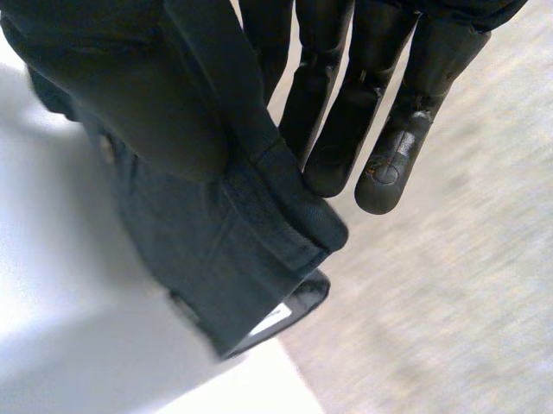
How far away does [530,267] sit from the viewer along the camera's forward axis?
1.576ft

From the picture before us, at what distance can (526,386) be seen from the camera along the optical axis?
468 mm

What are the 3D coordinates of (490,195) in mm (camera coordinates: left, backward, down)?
(-324, -505, -13)

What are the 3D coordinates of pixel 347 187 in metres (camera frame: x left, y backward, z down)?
(-0.125, -0.572, -0.028)

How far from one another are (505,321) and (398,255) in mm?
168

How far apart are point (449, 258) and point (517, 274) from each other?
3.54 inches

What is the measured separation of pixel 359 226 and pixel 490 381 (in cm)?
28.7

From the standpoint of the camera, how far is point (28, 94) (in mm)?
469

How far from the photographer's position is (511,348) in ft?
1.567

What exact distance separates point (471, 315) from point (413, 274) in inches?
3.80

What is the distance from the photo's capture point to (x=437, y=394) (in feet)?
1.641

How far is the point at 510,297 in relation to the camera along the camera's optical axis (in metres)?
0.484

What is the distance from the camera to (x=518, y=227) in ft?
1.607

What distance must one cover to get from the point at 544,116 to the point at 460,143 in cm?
11.8

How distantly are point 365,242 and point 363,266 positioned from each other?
0.124 feet

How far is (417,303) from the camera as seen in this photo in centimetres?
52.1

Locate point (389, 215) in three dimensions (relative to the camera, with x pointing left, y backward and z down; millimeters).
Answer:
(-185, -545, 18)

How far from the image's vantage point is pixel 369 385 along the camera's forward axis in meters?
0.530
